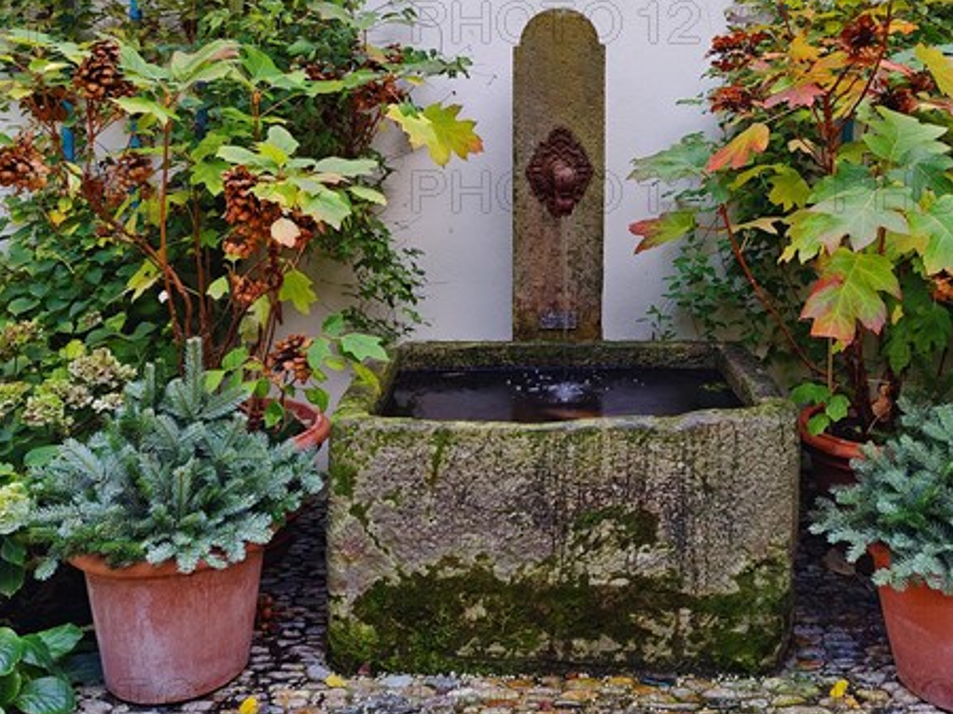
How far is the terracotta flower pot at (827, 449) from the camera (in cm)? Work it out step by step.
Endpoints: (810, 406), (838, 486)
Physical size ~ 26.2 cm
Apparent size = sqrt((838 - 810)**2 + (486 - 406)**2) = 85 px
Focal length ~ 1040 px
Distance = focal length * physical size / apparent size = 1040 * 26.2 / 85 = 320.6 cm
